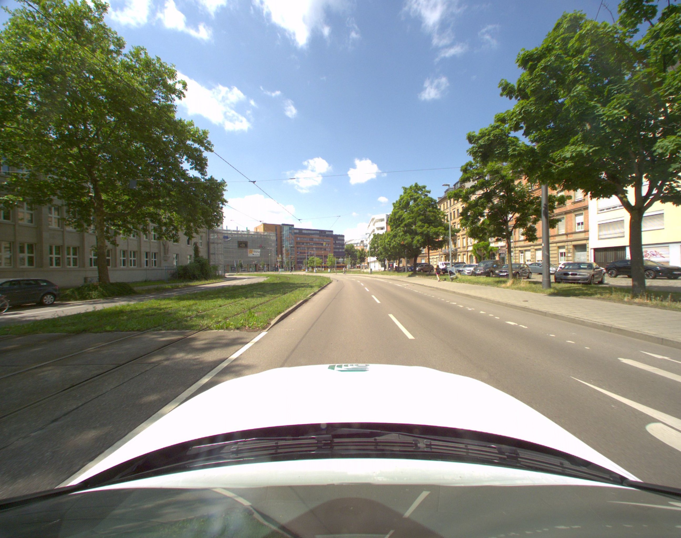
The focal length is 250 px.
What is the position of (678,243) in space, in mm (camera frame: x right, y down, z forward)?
(26761, -1877, 20443)

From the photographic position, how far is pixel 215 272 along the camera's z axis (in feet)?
139

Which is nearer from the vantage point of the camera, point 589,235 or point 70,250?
point 70,250

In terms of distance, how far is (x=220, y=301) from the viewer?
11233 mm

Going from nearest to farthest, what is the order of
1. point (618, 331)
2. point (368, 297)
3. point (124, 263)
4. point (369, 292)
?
point (618, 331) < point (368, 297) < point (369, 292) < point (124, 263)

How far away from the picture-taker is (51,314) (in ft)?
31.3

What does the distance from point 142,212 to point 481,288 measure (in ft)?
86.4

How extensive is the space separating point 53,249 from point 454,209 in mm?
65479

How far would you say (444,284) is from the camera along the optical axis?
1877 cm

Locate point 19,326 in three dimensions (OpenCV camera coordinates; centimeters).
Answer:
(-870, 156, 680)

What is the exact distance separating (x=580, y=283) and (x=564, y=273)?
4.53 ft

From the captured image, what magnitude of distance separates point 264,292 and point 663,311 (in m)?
15.5

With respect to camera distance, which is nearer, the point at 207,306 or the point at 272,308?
the point at 272,308

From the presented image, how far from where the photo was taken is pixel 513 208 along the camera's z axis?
15.7m

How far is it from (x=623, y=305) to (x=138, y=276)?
4087 cm

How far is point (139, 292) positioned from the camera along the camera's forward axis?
18735 mm

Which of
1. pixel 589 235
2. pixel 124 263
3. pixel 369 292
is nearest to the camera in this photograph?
pixel 369 292

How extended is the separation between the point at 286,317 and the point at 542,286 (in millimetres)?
13576

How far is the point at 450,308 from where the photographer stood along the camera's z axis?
955 centimetres

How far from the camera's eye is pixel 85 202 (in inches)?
827

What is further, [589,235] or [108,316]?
[589,235]

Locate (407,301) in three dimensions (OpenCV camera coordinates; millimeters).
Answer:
(2787, 1500, 11327)

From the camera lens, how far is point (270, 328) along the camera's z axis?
6318mm
